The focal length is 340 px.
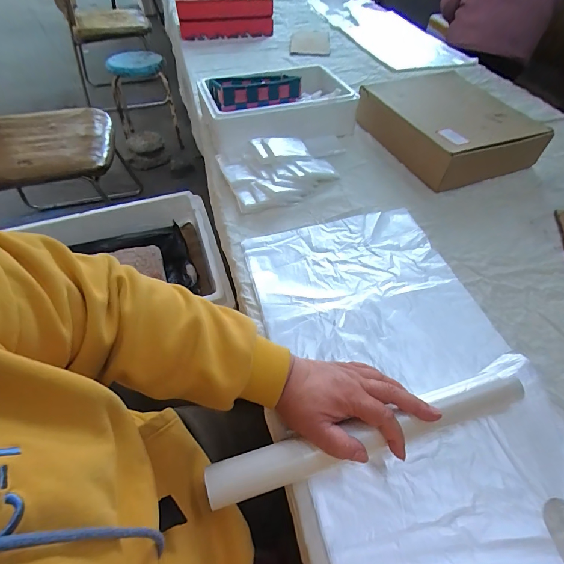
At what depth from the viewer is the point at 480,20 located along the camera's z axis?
1242mm

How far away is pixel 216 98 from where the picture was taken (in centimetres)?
71.9

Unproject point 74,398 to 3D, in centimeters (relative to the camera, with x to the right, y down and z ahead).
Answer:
(-14.1, 7.9, 22.8)

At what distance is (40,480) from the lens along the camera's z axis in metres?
0.183

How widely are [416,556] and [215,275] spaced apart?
46.9 centimetres

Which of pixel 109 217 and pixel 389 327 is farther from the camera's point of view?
pixel 109 217

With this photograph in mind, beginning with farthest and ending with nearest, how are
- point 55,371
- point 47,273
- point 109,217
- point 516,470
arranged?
point 109,217 > point 516,470 > point 47,273 > point 55,371

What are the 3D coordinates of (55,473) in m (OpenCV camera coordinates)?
(-0.131, 0.110, 0.193)

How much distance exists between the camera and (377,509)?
1.096 feet

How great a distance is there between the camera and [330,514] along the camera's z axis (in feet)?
1.078

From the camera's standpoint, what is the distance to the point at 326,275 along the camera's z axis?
1.690 feet

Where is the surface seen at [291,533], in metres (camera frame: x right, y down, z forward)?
(0.014, 0.372, 0.497)

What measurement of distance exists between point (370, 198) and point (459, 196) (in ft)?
0.571

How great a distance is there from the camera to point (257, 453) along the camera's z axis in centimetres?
34.0

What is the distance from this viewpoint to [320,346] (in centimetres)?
44.3

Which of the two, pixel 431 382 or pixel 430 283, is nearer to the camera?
pixel 431 382

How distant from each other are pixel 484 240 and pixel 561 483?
35.7 centimetres

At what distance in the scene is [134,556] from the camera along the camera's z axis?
0.239 m

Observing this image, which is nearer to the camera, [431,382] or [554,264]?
[431,382]

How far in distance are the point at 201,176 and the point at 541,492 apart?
146.7 cm

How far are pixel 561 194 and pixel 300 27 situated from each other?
3.178ft

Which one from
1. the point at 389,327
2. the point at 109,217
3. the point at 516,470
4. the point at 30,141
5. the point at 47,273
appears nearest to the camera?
the point at 47,273

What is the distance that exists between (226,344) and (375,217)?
37.7cm
